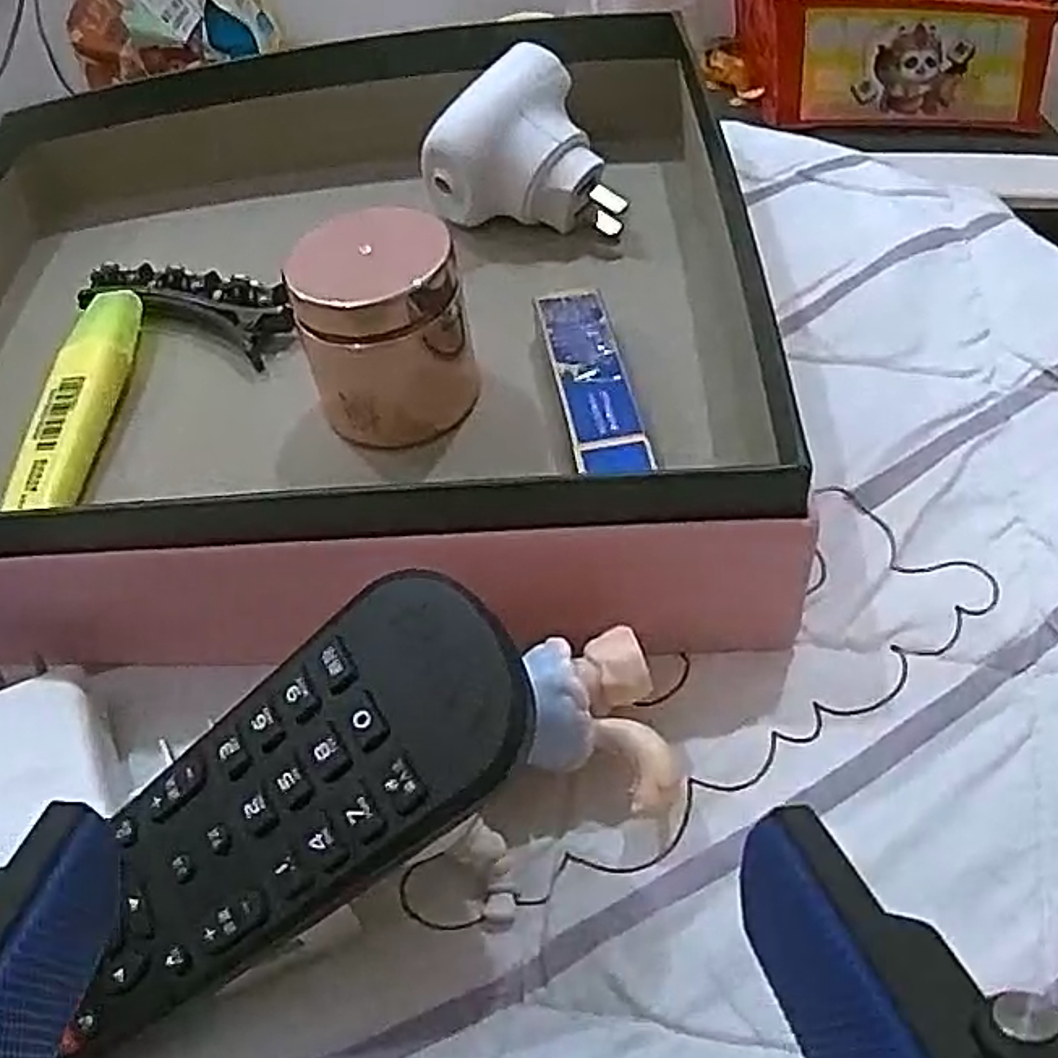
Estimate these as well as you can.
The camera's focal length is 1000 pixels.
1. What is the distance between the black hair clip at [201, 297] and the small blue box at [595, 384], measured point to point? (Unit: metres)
Around 0.143 meters.
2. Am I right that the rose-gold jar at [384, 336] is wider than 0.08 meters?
Nope.
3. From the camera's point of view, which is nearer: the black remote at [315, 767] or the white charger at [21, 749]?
The black remote.
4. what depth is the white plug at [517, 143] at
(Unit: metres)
Around 0.306 meters.
